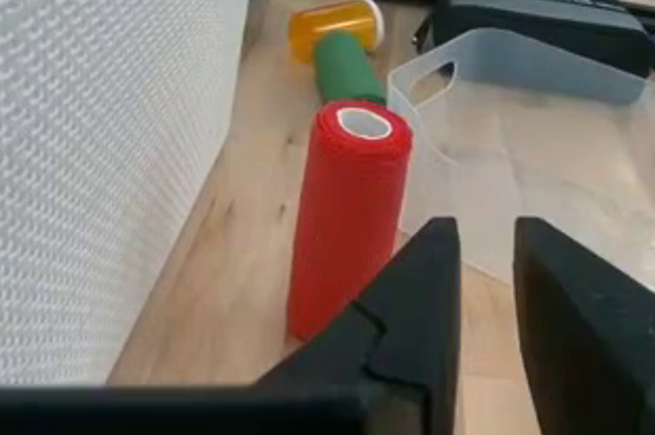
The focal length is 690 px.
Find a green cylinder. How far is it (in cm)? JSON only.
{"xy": [345, 72], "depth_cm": 47.9}
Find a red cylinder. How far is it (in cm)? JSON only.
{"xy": [364, 134], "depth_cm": 26.7}
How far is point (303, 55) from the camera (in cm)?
54.9
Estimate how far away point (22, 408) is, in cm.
3.5
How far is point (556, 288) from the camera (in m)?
0.081
